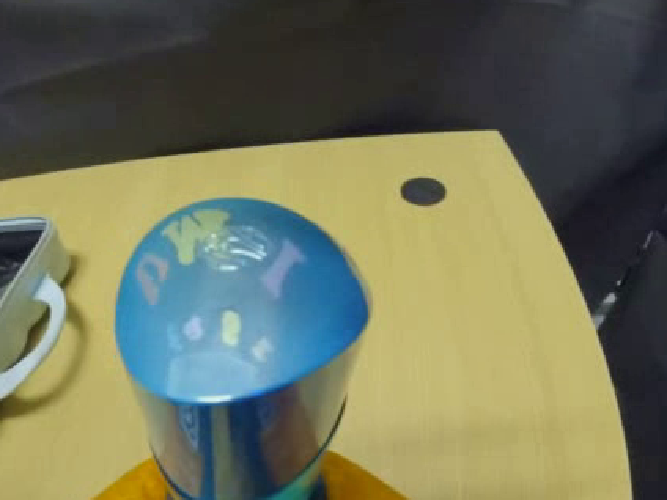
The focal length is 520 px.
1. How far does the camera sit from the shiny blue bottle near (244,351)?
61 mm.
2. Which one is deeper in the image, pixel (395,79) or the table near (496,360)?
Pixel (395,79).
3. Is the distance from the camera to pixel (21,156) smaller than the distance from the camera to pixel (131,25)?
No.
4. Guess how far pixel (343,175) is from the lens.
686 mm.
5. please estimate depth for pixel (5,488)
351 mm.
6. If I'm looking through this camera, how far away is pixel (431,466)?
365 mm.
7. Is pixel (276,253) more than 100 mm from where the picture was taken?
No.
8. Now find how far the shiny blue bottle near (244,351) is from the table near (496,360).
418 mm.
